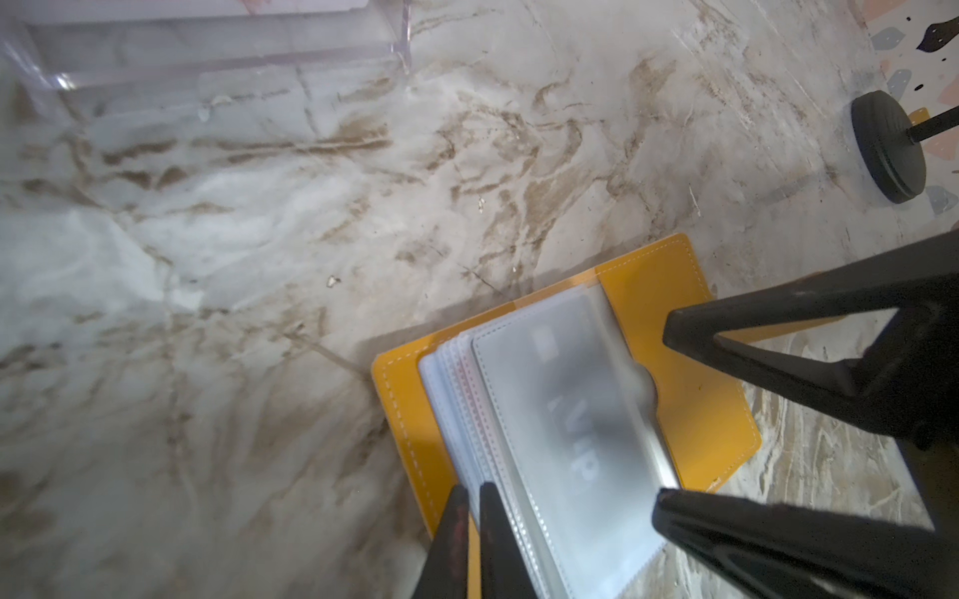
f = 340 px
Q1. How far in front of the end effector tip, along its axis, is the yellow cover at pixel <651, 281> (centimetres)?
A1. Around 7.9 centimetres

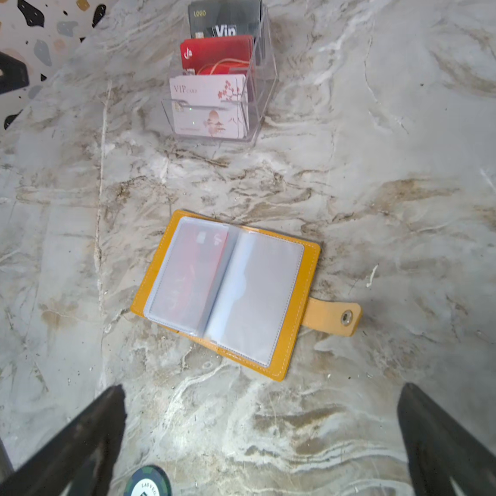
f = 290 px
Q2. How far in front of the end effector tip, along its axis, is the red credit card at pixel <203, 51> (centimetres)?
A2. Around 29.3 centimetres

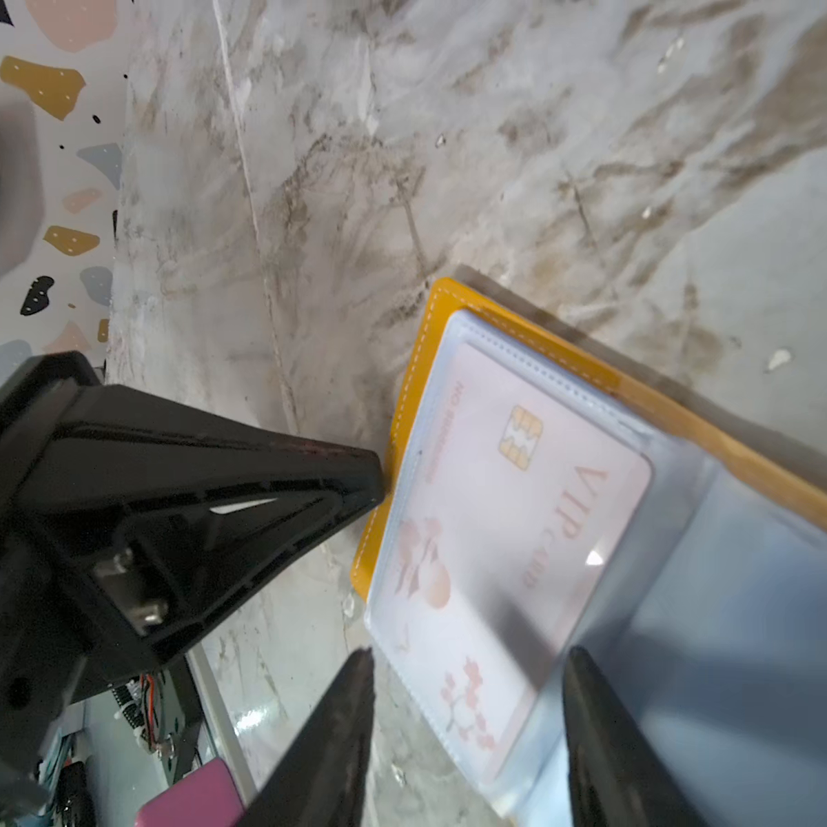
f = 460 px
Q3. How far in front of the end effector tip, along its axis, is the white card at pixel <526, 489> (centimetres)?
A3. Around 1.9 centimetres

